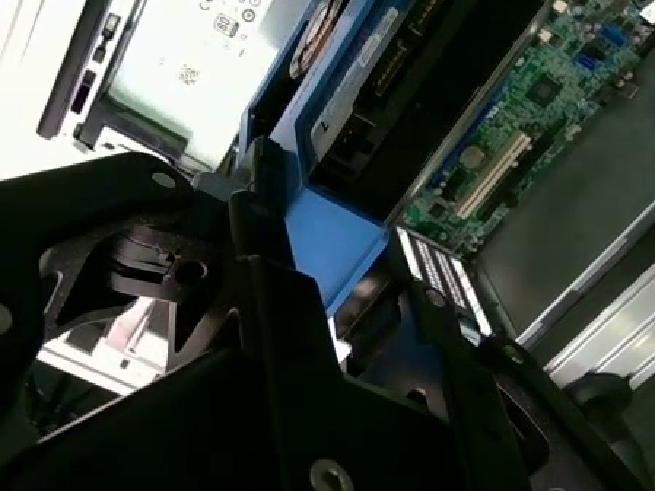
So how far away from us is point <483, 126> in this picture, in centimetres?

48.4 centimetres from the camera.

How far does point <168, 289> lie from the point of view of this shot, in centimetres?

Approximately 10.8 centimetres.

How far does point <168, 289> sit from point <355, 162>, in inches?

That's roughly 2.1 inches.

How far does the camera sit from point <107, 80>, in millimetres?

It's 309 millimetres away.

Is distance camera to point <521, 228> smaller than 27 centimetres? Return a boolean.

False

